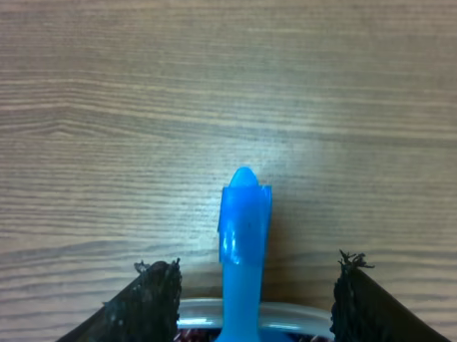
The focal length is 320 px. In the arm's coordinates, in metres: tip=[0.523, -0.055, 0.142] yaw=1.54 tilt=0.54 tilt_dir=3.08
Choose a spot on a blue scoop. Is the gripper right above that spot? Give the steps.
Blue scoop: pixel (240, 327)
Going straight down, the gripper lands at: (258, 230)
Offset right in the image ≈ -0.009 m
Offset up in the image ≈ -0.037 m
Image right, in the arm's axes = (cos(yaw), sin(yaw)) = (cos(1.54), sin(1.54)) = (0.031, 1.000)
Image up, in the arm's axes = (-sin(yaw), cos(yaw)) = (-1.000, 0.031)
Move = offset right · image right + offset up · image up = -0.009 · (0.031, 1.000) + (-0.037) · (-1.000, 0.031) = (0.037, -0.010) m
New position = tip + move = (0.523, -0.055) + (0.037, -0.010) = (0.560, -0.065) m
Distance to move = √(0.037² + (-0.010)²) = 0.038 m
Lined up (within 0.02 m)? 0.038 ≥ 0.02, so no
